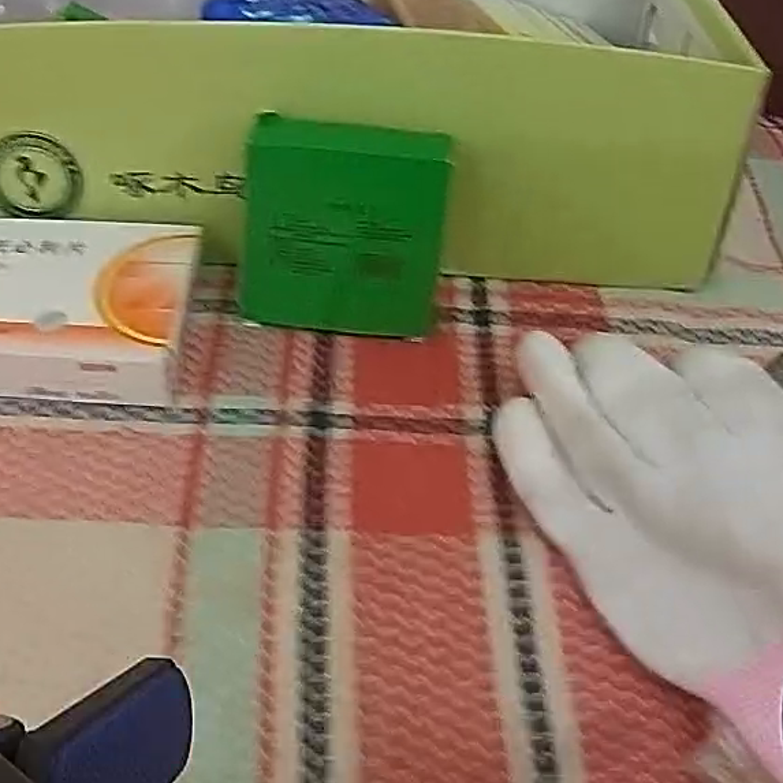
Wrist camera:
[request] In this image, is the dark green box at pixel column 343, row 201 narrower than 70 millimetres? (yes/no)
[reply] Yes
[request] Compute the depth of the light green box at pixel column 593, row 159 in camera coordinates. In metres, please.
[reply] 0.308 metres
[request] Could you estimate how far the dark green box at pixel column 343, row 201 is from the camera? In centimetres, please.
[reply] 28.5 centimetres
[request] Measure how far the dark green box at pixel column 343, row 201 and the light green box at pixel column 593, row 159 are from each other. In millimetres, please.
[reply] 80 millimetres
